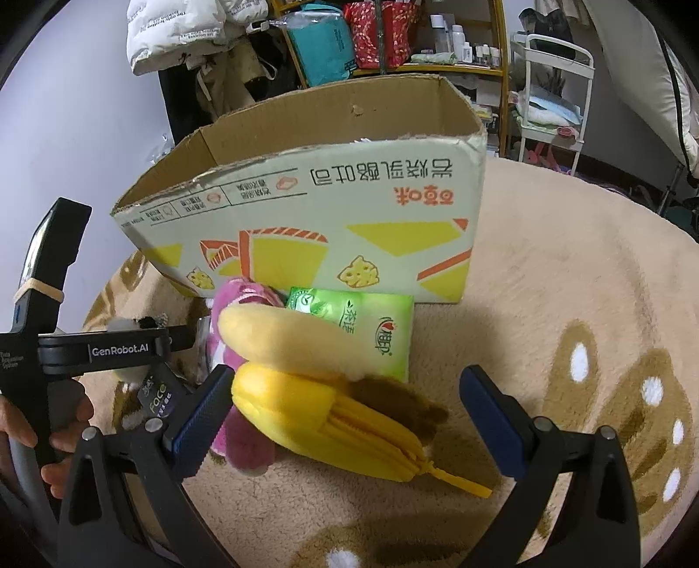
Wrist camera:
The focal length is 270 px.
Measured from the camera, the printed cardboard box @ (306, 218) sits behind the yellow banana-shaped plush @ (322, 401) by 0.053 m.
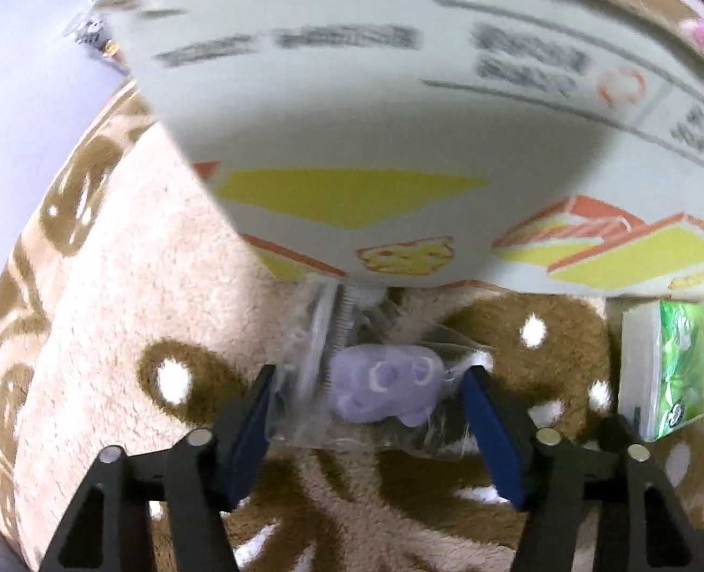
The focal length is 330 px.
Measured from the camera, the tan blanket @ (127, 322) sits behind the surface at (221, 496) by 0.080 m.
